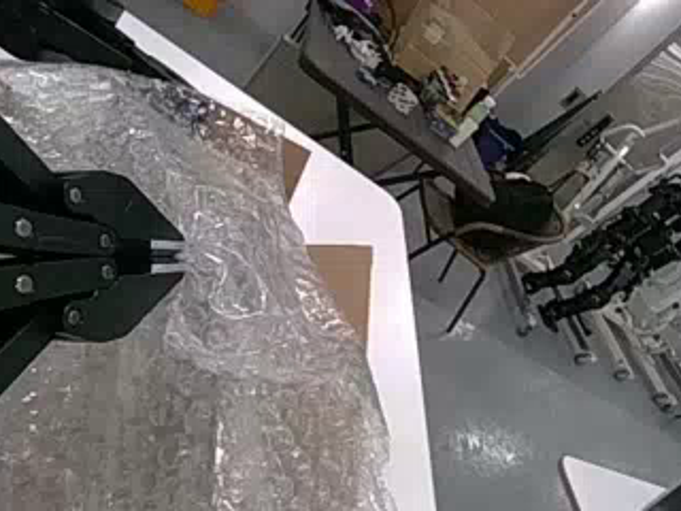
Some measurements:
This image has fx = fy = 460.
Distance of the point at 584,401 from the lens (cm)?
279.9 cm.
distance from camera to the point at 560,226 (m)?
1.939 m.
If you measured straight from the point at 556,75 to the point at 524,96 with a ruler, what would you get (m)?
0.403 m.
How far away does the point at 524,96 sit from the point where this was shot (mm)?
4900 mm.
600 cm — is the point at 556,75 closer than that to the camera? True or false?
True.
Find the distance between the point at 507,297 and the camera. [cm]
303.1 cm.
